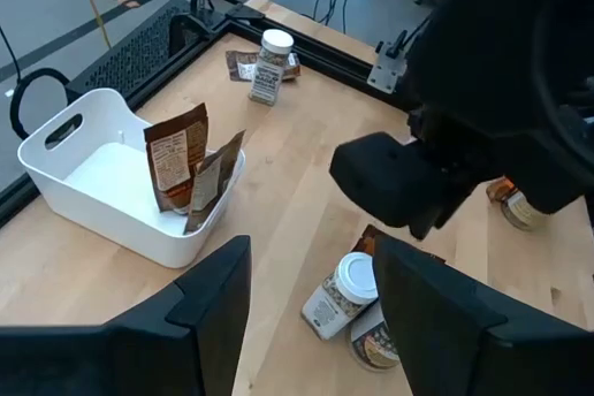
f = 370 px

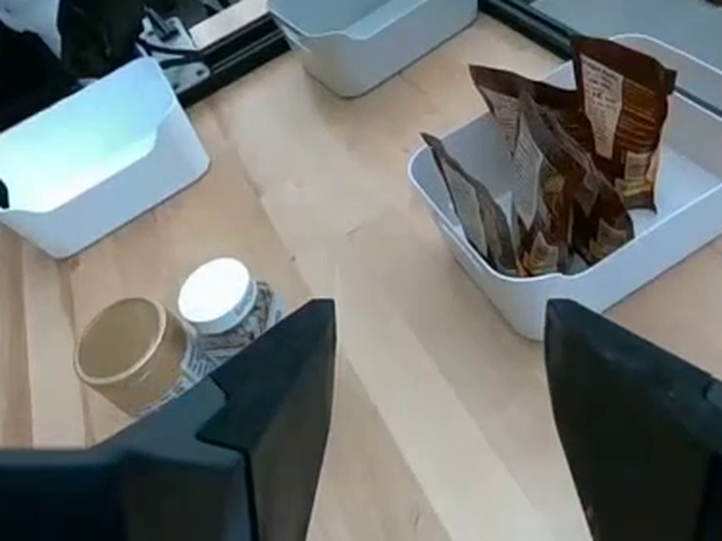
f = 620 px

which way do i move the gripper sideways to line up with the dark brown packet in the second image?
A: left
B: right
B
